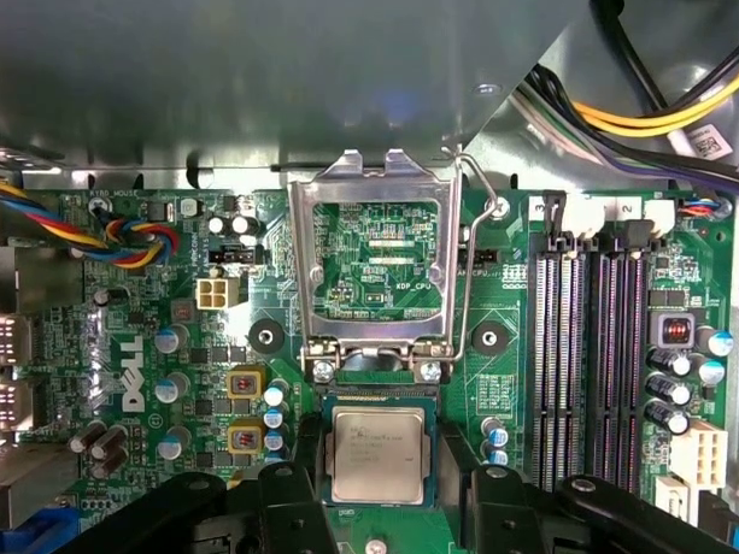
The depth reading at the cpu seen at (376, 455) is 15.3 centimetres.
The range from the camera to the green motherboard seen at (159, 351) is 15.2 centimetres.
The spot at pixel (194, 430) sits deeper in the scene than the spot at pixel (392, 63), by 8.4 centimetres.
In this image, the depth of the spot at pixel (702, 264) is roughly 15.9 centimetres.
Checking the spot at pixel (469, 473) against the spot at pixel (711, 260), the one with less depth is the spot at pixel (469, 473).
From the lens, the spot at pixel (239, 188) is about 16.4 centimetres away.
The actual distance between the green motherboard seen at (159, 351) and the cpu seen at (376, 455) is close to 7.8 centimetres.
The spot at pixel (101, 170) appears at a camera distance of 16.7 centimetres.
